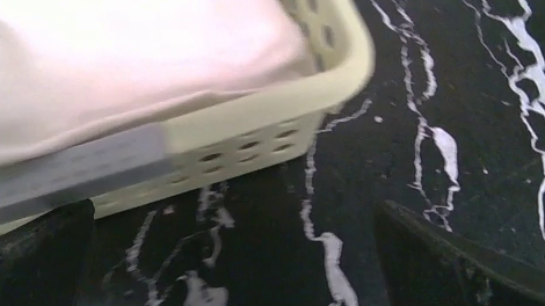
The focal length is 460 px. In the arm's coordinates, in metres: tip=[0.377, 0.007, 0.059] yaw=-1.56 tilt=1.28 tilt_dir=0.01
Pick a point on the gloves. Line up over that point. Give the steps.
Gloves: at (106, 12)
Where the gripper would land: (235, 245)
Error right in the picture ≈ -0.045 m
Error up in the picture ≈ 0.069 m
Picture right, in the arm's axes = (cos(yaw), sin(yaw)) = (cos(-1.56), sin(-1.56)) = (0.011, -1.000)
Picture up, in the arm's axes = (-sin(yaw), cos(yaw)) = (1.000, 0.011)
Move = error right * picture right + error up * picture up = -0.045 * (0.011, -1.000) + 0.069 * (1.000, 0.011) = (0.069, 0.046) m
Goal = tip + move = (0.377, 0.007) + (0.069, 0.046) = (0.446, 0.053) m
Distance to move = sqrt(0.069^2 + 0.046^2) = 0.083 m
Lined up before the move (within 0.02 m)? 0.083 >= 0.02, so no
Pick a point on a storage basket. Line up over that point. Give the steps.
Storage basket: at (336, 24)
Where the gripper would land: (235, 245)
Error right in the picture ≈ 0.033 m
Error up in the picture ≈ 0.050 m
Picture right, in the arm's axes = (cos(yaw), sin(yaw)) = (cos(-1.56), sin(-1.56)) = (0.011, -1.000)
Picture up, in the arm's axes = (-sin(yaw), cos(yaw)) = (1.000, 0.011)
Move = error right * picture right + error up * picture up = 0.033 * (0.011, -1.000) + 0.050 * (1.000, 0.011) = (0.050, -0.032) m
Goal = tip + move = (0.377, 0.007) + (0.050, -0.032) = (0.427, -0.025) m
Distance to move = sqrt(0.050^2 + (-0.032)^2) = 0.059 m
Lined up before the move (within 0.02 m)? 0.059 >= 0.02, so no
